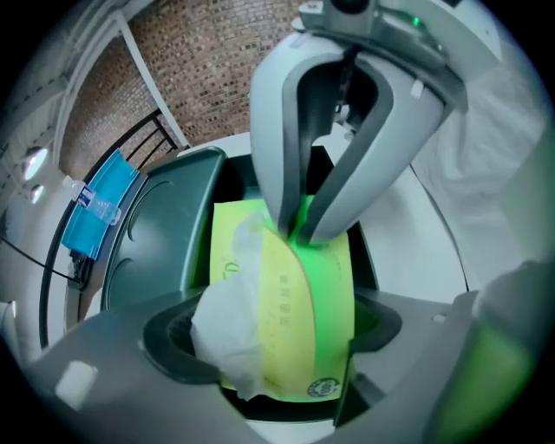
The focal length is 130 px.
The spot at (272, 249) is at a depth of 7.8cm.
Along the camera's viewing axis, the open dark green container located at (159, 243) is 9.4cm out.
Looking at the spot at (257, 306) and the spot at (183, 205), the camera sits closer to the spot at (257, 306).
